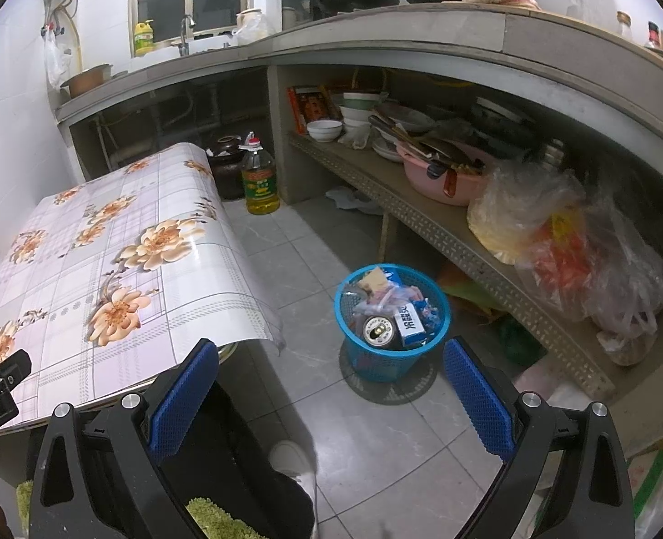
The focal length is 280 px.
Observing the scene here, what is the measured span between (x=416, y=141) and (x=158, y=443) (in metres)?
0.731

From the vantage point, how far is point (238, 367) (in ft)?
2.282

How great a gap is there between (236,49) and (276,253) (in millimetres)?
927

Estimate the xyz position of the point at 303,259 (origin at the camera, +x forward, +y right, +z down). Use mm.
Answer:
(1019, -103, -38)

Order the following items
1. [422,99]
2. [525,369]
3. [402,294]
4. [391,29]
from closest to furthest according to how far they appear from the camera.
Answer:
[391,29] < [402,294] < [525,369] < [422,99]

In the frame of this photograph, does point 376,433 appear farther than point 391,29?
Yes

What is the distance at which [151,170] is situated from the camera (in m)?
0.547

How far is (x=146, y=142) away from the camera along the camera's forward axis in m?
1.243

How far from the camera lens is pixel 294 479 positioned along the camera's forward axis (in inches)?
17.16

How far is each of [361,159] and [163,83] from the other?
36.99 inches

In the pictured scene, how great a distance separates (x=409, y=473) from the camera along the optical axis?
0.488m

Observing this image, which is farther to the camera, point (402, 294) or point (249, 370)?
point (249, 370)

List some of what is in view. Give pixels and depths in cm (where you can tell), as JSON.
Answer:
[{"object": "blue basket", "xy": [370, 361]}, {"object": "trash", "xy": [391, 318], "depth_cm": 52.4}]

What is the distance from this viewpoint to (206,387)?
0.310ft

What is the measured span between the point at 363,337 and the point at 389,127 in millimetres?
510

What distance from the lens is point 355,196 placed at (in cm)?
124.4

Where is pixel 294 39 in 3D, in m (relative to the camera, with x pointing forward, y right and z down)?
(0.572, -0.103, -0.631)

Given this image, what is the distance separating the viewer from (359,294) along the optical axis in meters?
0.611
